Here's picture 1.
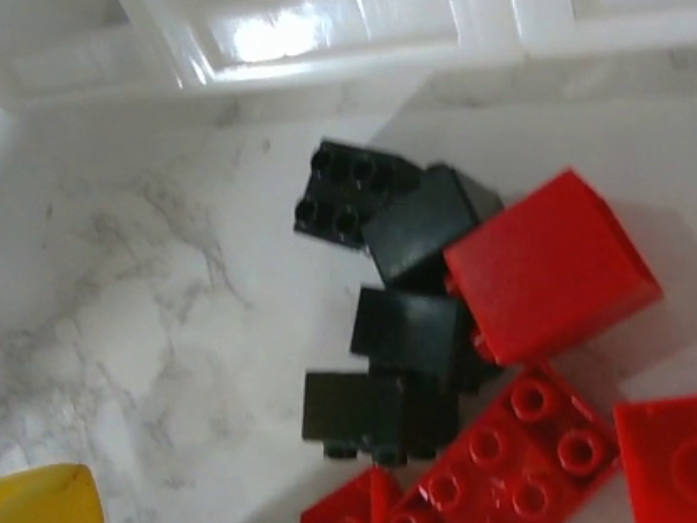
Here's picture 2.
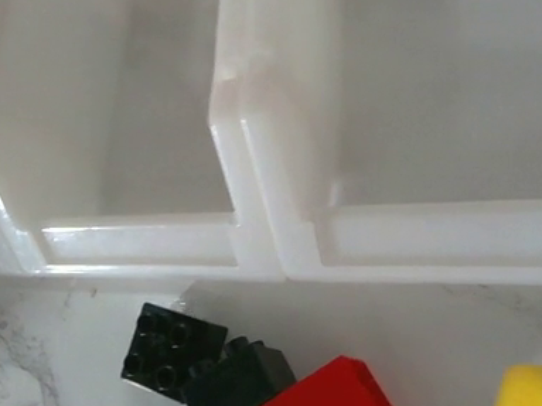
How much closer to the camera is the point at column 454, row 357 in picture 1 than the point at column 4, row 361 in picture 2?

10.8 centimeters

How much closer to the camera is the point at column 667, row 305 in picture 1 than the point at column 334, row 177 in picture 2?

7.3 centimeters

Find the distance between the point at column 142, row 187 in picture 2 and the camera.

26.6 centimeters

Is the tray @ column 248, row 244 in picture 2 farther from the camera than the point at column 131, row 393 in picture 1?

no

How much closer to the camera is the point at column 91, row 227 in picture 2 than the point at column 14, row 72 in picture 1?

6.4 centimeters

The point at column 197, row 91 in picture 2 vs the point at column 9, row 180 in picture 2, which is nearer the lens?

the point at column 9, row 180 in picture 2

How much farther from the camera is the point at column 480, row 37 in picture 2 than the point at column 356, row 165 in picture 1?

3.4 centimeters

